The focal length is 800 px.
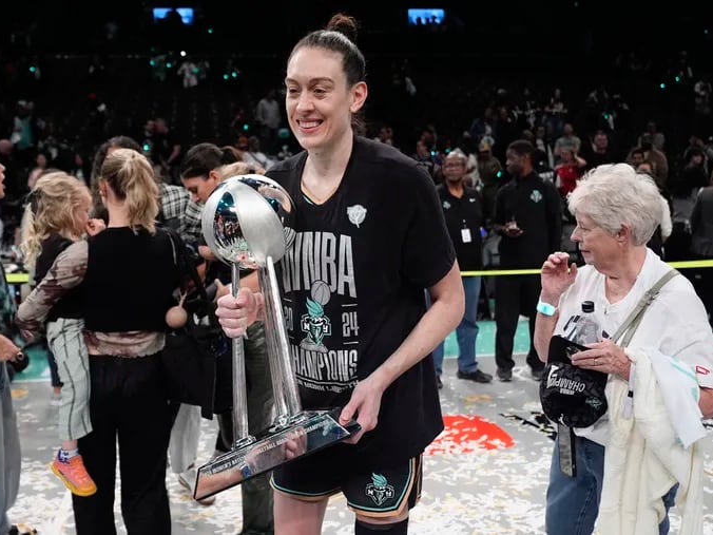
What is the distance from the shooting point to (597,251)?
2275 millimetres

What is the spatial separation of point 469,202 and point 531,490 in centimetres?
264

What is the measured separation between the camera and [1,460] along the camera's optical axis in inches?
121

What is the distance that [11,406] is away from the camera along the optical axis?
3.25 meters

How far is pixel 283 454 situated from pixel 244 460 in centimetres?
9

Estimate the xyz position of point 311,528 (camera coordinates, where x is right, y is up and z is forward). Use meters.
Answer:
(-0.12, -0.68, 2.08)

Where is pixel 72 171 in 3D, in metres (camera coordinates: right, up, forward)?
(-3.66, 1.24, 10.29)

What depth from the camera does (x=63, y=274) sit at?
108 inches

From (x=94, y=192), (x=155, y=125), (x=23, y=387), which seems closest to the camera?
(x=94, y=192)

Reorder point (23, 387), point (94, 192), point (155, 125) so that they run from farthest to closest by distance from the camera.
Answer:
point (155, 125), point (23, 387), point (94, 192)

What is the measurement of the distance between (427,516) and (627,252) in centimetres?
189

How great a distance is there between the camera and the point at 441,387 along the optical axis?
569 cm

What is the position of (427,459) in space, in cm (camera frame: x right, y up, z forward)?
(39, -105, 435)

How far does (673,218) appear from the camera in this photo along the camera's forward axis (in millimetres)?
7788

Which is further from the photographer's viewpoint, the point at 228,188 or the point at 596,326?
the point at 596,326

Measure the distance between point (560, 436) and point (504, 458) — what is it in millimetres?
2011

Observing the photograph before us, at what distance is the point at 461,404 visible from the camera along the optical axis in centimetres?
532

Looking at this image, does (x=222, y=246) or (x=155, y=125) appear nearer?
(x=222, y=246)

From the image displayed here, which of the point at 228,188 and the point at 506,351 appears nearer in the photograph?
the point at 228,188

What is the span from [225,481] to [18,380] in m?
4.87

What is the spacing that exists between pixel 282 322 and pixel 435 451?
2.94 m

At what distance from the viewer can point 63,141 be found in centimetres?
1271

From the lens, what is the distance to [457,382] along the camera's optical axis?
230 inches
